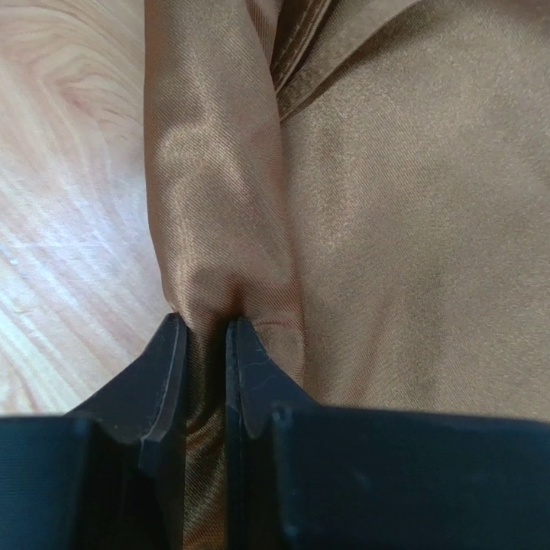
The cloth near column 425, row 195 sits 15 centimeters from the camera.
To bring the tool in line with the cloth, nudge it right.
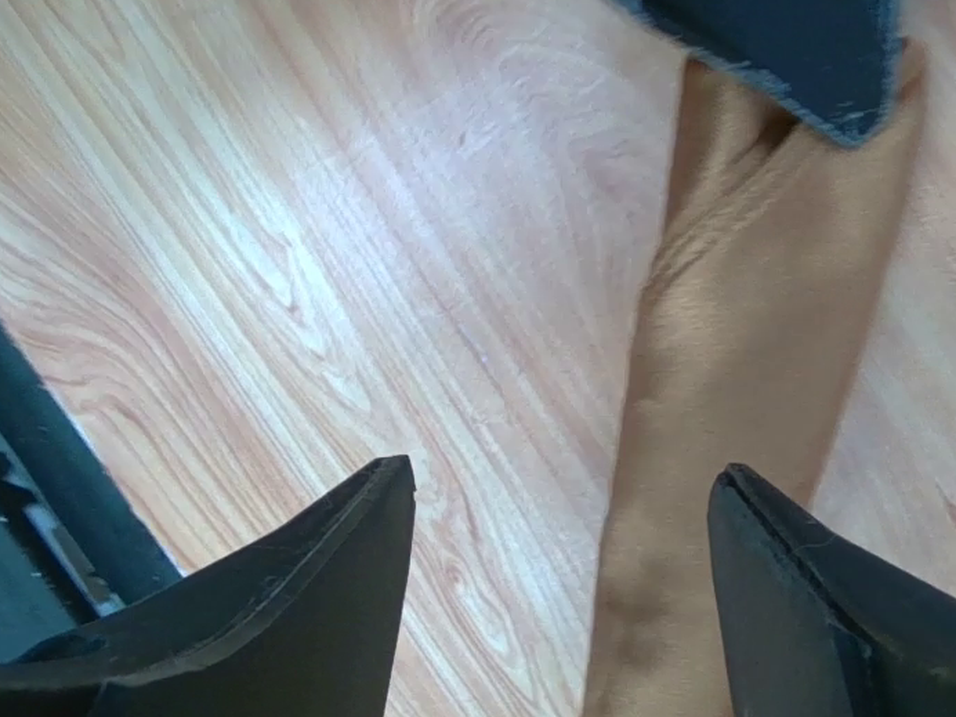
The cloth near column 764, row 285 sits 21 centimeters from the camera.
To bring the tool in line with the cloth, nudge it right.
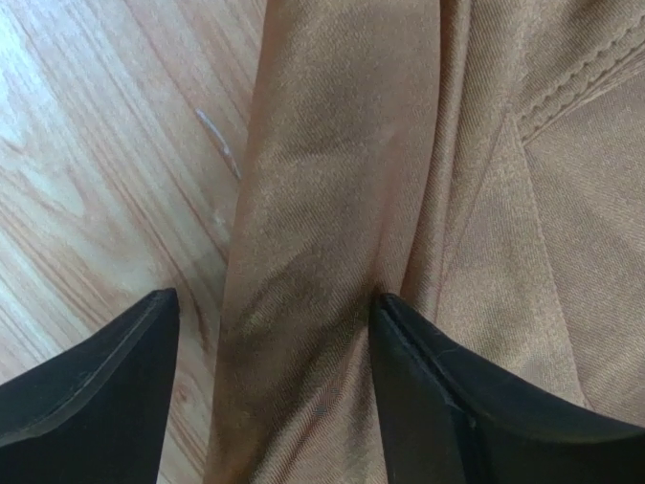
The cloth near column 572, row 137 sits 16 centimeters from the camera.
To bring the tool in line with the cloth, nudge it right.
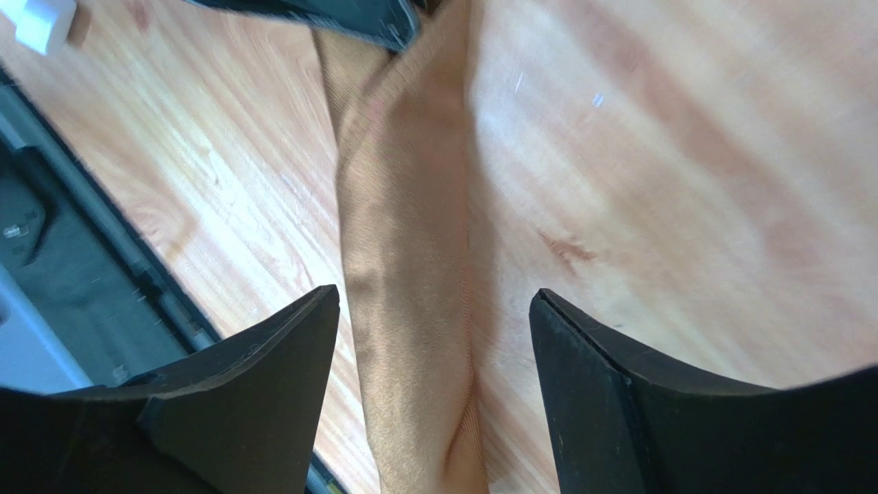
The cloth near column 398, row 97 sits 16 centimeters from the camera.
To bring the tool in line with the cloth, nudge it left.
